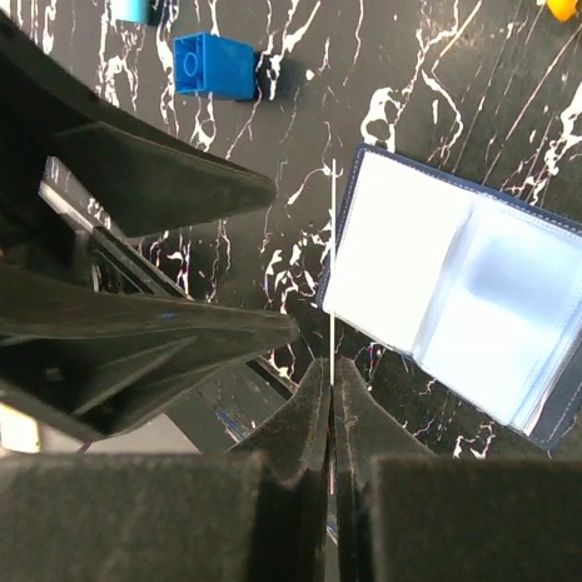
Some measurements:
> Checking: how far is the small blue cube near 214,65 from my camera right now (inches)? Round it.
About 12 inches from the camera.
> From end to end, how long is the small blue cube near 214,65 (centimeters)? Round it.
That's around 5 centimeters.
